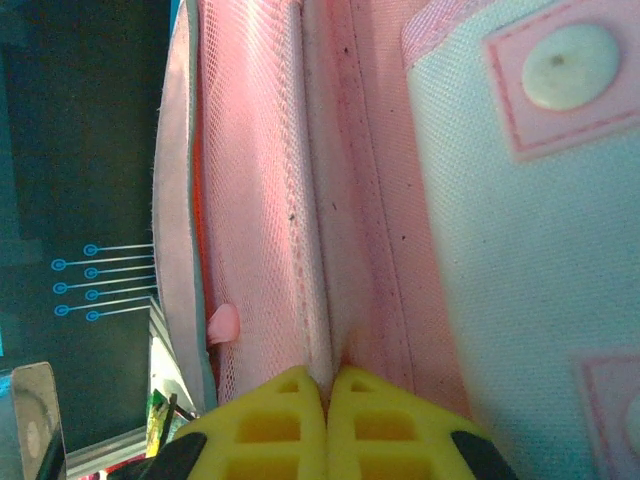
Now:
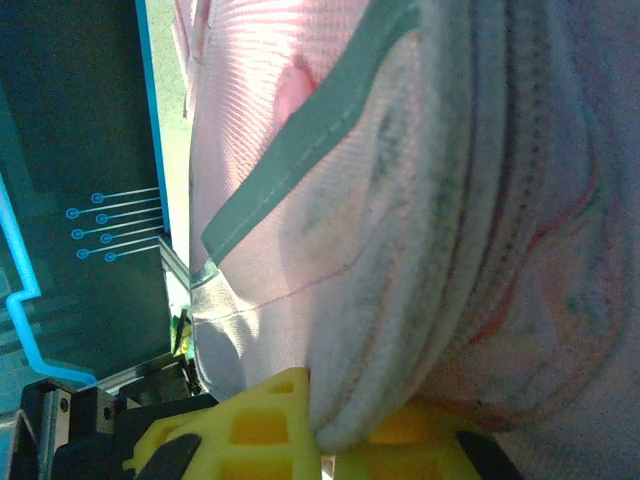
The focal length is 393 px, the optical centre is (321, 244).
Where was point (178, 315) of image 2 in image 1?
[160, 390]
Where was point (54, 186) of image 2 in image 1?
[43, 233]
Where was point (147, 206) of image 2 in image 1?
[143, 263]
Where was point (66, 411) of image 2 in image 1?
out of view
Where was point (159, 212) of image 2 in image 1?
[153, 270]
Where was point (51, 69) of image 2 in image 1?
[64, 109]
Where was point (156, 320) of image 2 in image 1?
[133, 391]
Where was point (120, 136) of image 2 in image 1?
[126, 185]
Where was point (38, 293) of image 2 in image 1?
[1, 352]
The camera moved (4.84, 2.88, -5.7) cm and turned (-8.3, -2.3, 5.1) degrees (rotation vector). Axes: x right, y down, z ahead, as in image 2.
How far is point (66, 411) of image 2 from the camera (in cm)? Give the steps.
Same point in image 1: out of view, so can't triangulate
Estimated depth ≈ 16.1 cm
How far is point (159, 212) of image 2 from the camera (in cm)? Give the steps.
Same point in image 1: (153, 270)
Lens distortion: small
Without the rotation = (153, 270) rotated by (8.3, 2.3, -5.1) degrees = (172, 227)
Shift in y = 227 − 212 = 15 px
Pixels from centre = 227 − 244 = -17 px
Depth = (focal length × move down − pixels from centre × move ahead) / shift = (393 × 2.88 − (-17) × (-5.7)) / 15 = (1131.84 − 96.9) / 15 = 1034.94 / 15 = 69.0 cm
